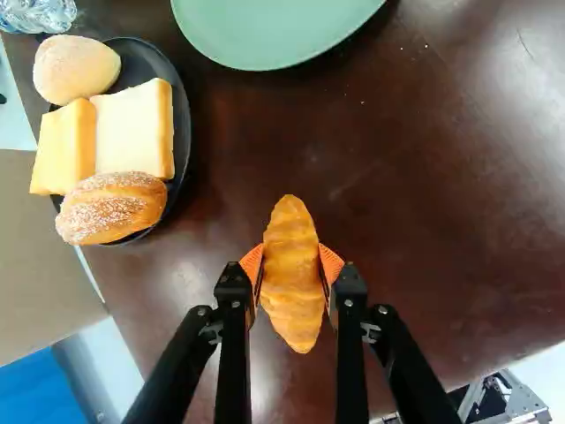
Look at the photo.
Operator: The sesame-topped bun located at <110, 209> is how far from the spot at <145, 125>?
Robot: 102 millimeters
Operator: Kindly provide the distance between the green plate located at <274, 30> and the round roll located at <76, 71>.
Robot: 230 millimeters
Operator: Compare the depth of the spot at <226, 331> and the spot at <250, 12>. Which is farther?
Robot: The spot at <250, 12>
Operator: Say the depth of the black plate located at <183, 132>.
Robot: 235 millimeters
